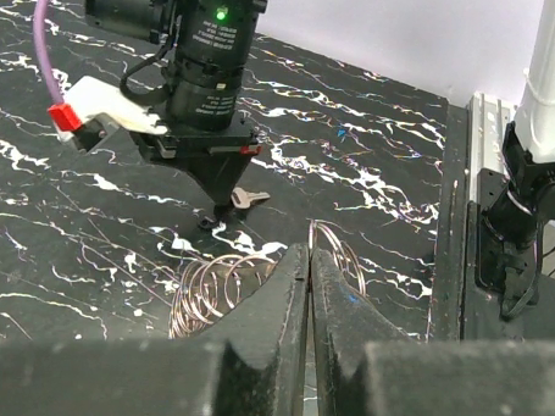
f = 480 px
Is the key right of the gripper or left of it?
left
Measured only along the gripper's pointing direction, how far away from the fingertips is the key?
24.7 cm
